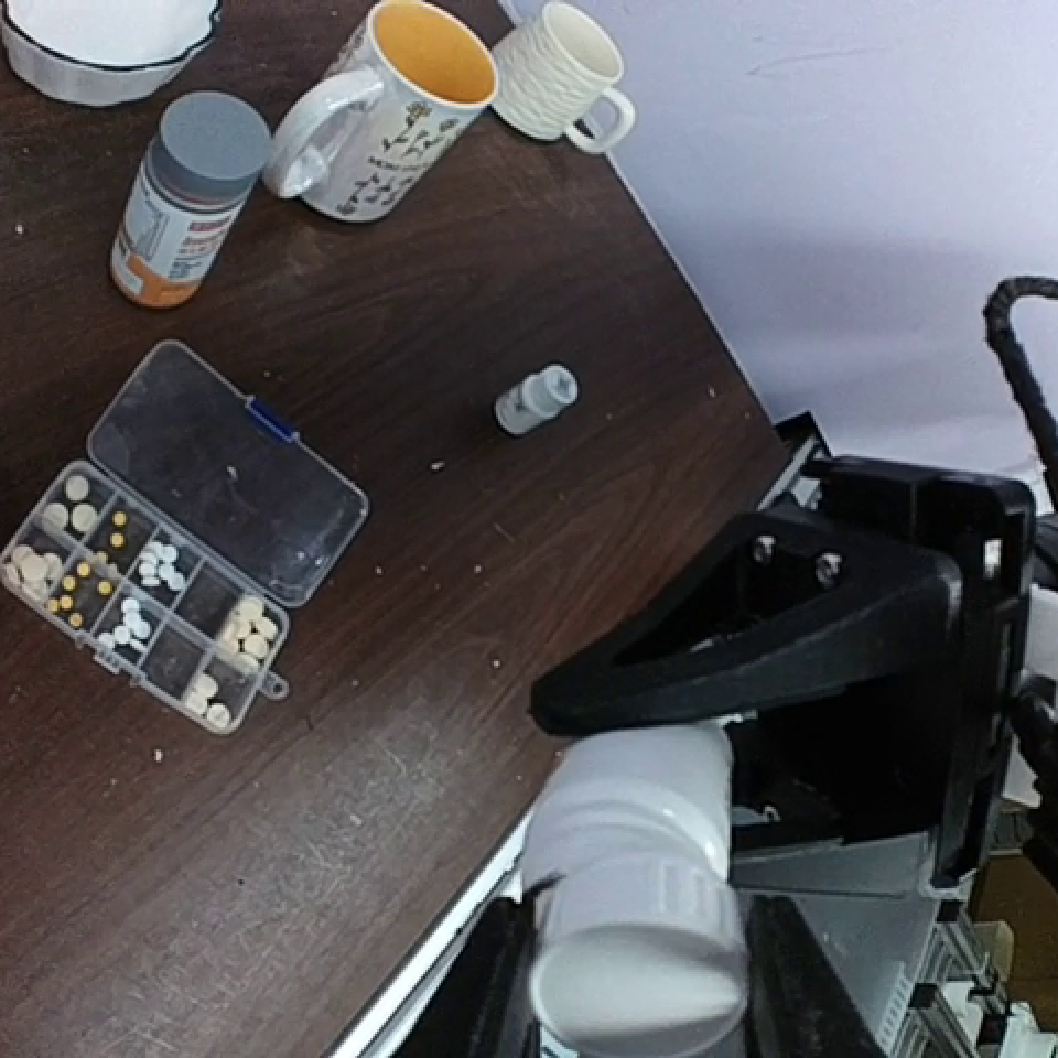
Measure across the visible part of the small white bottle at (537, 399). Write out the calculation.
Physical size ≈ 5.5 cm
Endpoints: (499, 425), (571, 377)
Apparent size = sqrt((571 - 499)^2 + (425 - 377)^2) = 87 px
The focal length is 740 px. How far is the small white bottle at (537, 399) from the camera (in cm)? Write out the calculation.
Distance = focal length * physical size / apparent size = 740 * 5.5 / 87 = 46.8 cm
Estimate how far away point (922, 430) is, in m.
0.700
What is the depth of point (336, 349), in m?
0.387
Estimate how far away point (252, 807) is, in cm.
29.3
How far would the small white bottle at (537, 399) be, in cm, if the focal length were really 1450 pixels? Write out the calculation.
Distance = focal length * physical size / apparent size = 1450 * 5.5 / 87 = 91.7 cm
